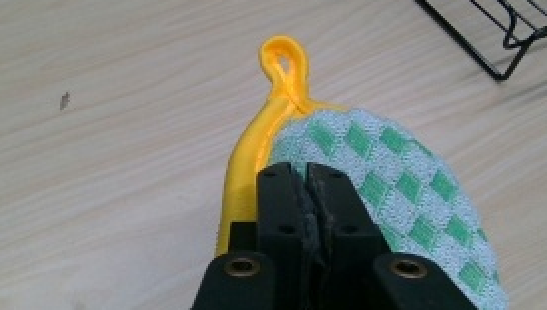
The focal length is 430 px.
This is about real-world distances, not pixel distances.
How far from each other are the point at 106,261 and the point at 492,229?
219 millimetres

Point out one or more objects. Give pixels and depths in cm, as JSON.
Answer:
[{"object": "pot holder", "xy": [408, 187], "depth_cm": 15.3}]

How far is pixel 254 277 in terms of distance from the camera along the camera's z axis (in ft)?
0.226

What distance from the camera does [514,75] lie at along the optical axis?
0.320 m

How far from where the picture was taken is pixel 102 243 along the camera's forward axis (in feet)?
0.789

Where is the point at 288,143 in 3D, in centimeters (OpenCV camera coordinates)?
(0.5, -0.4, 14.5)

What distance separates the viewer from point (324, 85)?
0.311 metres

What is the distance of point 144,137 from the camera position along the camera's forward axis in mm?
283

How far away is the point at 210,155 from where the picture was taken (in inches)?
10.86

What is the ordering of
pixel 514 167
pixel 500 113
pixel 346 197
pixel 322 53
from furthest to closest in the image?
pixel 322 53 → pixel 500 113 → pixel 514 167 → pixel 346 197

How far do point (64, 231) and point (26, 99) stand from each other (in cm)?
11.3

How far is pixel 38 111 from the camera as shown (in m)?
0.294

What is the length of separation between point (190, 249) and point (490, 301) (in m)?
0.155

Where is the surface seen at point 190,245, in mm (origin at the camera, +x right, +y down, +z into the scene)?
(-47, 51, 241)

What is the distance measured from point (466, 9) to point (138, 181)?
0.291 metres

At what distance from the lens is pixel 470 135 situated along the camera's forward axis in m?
0.288

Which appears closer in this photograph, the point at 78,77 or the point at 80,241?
the point at 80,241

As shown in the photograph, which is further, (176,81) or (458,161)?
(176,81)
